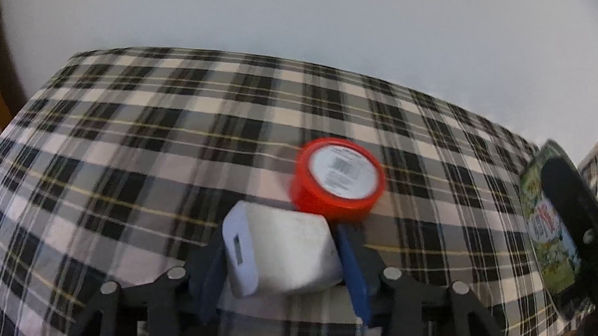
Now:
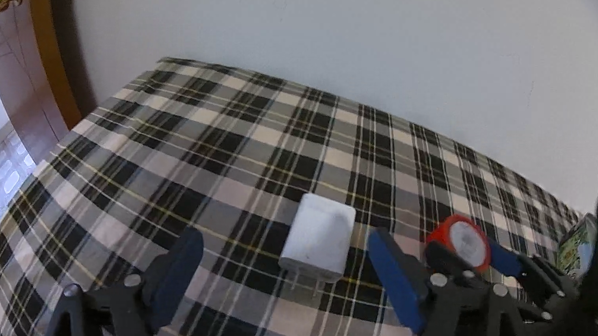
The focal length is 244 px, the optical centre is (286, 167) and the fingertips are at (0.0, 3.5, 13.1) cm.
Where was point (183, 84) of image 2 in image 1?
[120, 73]
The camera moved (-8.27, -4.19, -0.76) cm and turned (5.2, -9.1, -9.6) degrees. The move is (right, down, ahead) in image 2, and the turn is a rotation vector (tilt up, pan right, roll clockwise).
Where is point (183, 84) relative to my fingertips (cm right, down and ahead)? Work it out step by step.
In image 1: (120, 73)
Lens distortion: too large to triangulate
Depth: about 26.1 cm
Right of the camera: about -12.3 cm
Down from the camera: about -10.0 cm
Offset = (right, down, depth) - fingertips = (-12.3, -10.0, 26.1) - (0.0, 3.5, 13.1) = (-12.3, -13.5, 13.0) cm
Between the fingers? no
